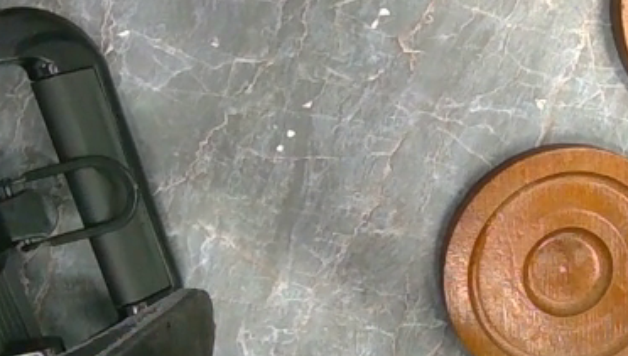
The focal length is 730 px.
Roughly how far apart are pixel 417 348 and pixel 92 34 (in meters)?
0.184

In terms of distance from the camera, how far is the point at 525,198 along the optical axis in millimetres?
294

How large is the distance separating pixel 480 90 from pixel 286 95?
0.079m

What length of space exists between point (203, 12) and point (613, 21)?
164 millimetres

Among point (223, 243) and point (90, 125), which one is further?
point (223, 243)

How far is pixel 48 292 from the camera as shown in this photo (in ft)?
1.020

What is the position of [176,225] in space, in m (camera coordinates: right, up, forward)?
(-0.054, -0.020, 0.308)

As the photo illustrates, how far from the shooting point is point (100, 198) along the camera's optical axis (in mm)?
283

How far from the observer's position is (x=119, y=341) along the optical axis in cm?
11.6

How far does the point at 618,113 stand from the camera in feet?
0.976

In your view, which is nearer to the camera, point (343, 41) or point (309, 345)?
point (343, 41)

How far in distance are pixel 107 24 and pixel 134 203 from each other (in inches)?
2.75

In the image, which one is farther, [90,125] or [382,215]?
[382,215]

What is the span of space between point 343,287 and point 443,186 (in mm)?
61

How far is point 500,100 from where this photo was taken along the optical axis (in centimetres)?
29.7

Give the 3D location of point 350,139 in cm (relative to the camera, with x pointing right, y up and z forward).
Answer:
(1.6, 1.6, 30.1)

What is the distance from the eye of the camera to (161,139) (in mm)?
301

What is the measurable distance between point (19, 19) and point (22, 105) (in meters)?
0.042

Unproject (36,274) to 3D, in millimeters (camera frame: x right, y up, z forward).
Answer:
(-109, -39, 310)

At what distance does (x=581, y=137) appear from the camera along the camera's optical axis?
30.0cm

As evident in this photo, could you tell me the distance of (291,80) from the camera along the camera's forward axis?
297mm
